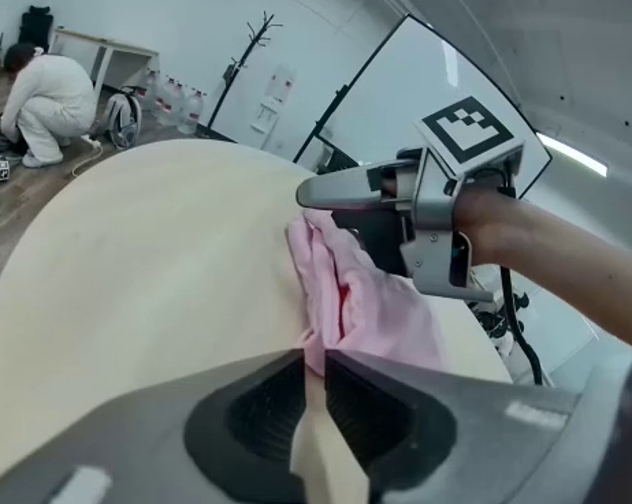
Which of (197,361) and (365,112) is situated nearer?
(197,361)

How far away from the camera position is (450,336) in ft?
1.09

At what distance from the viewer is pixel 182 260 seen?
0.14m

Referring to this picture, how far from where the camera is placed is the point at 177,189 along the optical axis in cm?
19.8

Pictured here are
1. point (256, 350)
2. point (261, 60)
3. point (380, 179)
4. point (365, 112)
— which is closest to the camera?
point (256, 350)

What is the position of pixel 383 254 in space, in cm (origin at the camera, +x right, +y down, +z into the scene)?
(6.4, 0.3, 18.9)

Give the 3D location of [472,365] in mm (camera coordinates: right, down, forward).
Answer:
(285, 207, 296)

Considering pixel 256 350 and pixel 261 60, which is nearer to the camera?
pixel 256 350

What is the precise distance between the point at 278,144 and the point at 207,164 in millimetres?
2757

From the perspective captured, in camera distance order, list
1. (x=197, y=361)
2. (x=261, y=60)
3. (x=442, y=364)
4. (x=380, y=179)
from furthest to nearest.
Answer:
(x=261, y=60), (x=442, y=364), (x=380, y=179), (x=197, y=361)

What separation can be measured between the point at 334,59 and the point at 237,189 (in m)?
2.99

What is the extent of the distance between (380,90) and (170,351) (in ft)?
4.21

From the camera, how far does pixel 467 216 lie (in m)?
0.13

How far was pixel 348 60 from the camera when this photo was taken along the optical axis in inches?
82.18

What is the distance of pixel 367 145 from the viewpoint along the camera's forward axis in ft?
3.43

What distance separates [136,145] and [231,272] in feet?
6.89

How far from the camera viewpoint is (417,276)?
0.15 m

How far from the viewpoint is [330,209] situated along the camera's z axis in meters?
0.18

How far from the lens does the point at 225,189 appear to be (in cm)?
25.9

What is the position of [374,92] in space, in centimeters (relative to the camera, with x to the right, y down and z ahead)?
(30.9, -84.7, 91.0)

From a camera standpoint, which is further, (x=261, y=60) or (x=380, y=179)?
(x=261, y=60)

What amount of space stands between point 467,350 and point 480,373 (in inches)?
2.31

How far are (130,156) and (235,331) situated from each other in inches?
9.59
